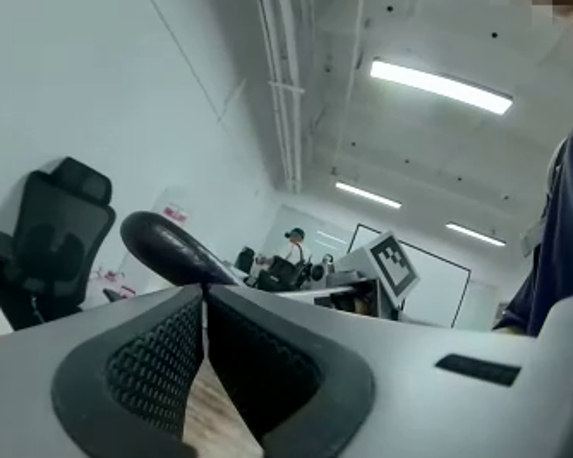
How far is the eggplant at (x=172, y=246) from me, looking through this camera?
17.0 cm.
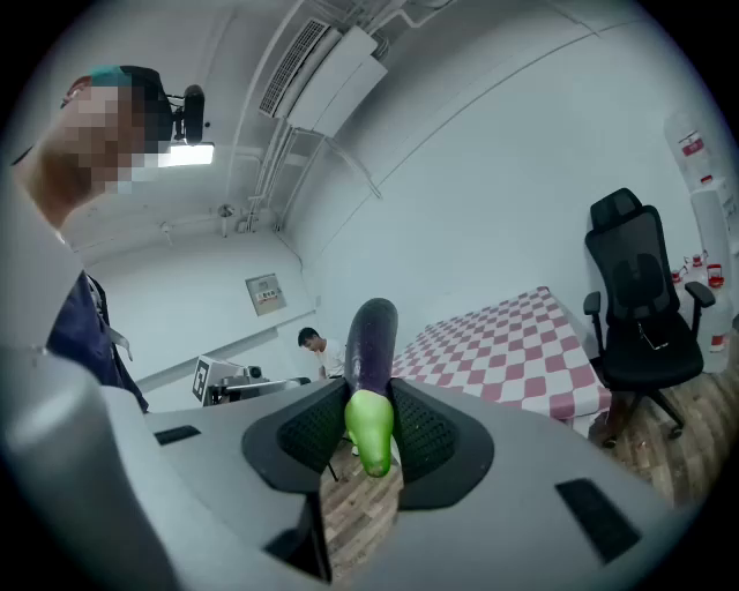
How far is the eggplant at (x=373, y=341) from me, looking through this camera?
11.9 cm.
